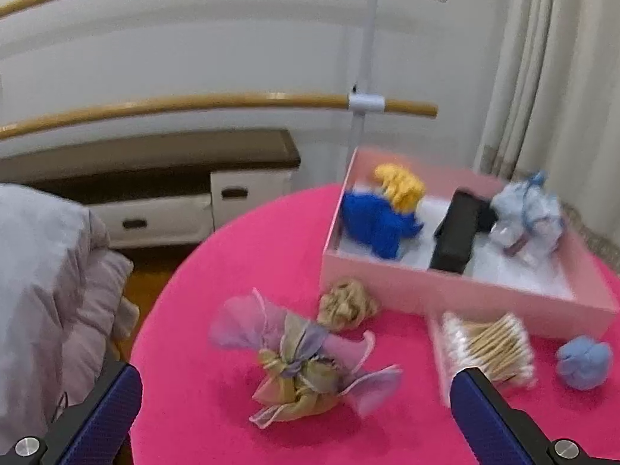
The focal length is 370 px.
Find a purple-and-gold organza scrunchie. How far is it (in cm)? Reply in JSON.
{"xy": [304, 364], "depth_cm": 21.9}
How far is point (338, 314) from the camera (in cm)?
27.6
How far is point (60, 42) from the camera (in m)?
1.046
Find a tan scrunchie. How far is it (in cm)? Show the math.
Position in the image: (346, 302)
Opposite edges: (328, 290), (359, 325)
Size in pixels = √((359 - 328)² + (325 - 290)²) = 47 px
True size ≈ 3.7 cm
Depth = focal length × true size / size in pixels = 370 × 3.7 / 47 = 29.1 cm
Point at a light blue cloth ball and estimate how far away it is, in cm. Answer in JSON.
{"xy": [584, 361], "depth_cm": 22.1}
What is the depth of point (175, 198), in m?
1.230
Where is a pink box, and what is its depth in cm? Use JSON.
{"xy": [471, 286], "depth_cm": 27.0}
